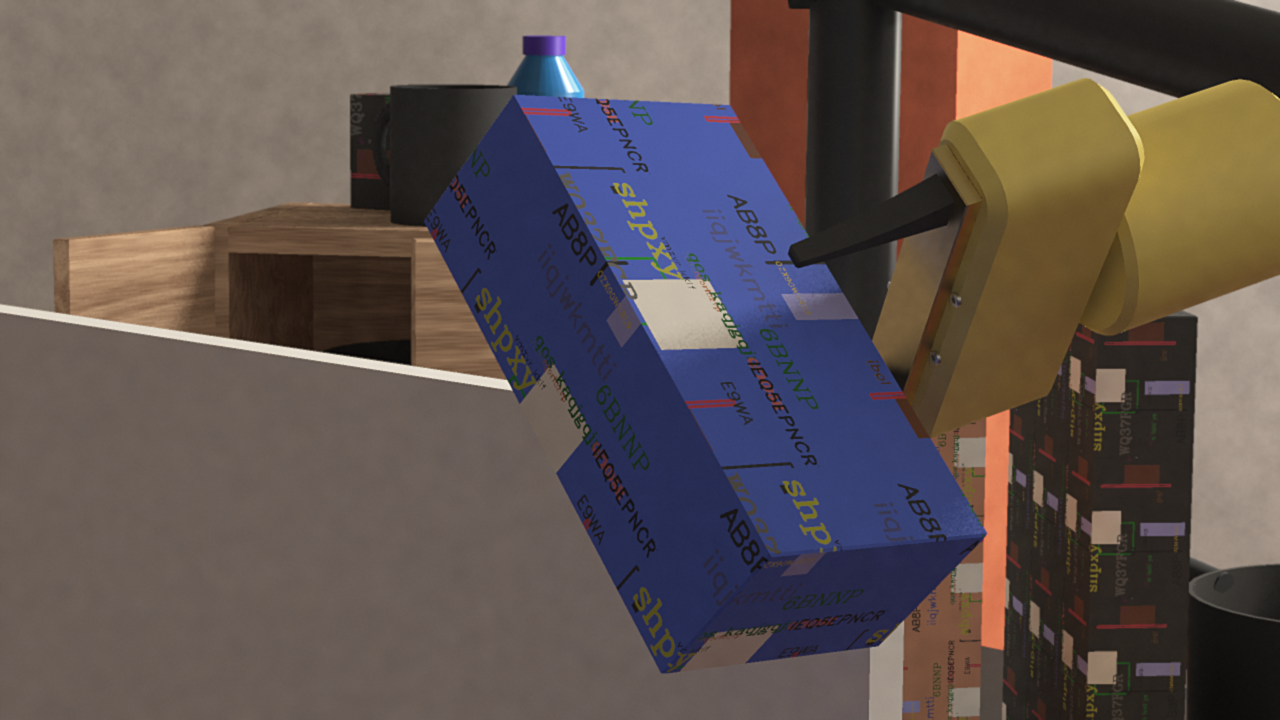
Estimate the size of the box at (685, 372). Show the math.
True span ≈ 20.4 cm
Opposite edges: (519, 95), (851, 649)
Span in pixels = √((851 − 519)² + (649 − 95)²) = 646 px
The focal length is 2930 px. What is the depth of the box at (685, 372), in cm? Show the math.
Distance = focal length × true span / span in pixels = 2930 × 20.4 / 646 = 92.5 cm
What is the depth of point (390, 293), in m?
2.146
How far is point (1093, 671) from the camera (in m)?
1.675
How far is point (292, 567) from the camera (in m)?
1.363
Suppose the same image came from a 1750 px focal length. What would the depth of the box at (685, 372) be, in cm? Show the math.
Distance = focal length × true span / span in pixels = 1750 × 20.4 / 646 = 55.3 cm
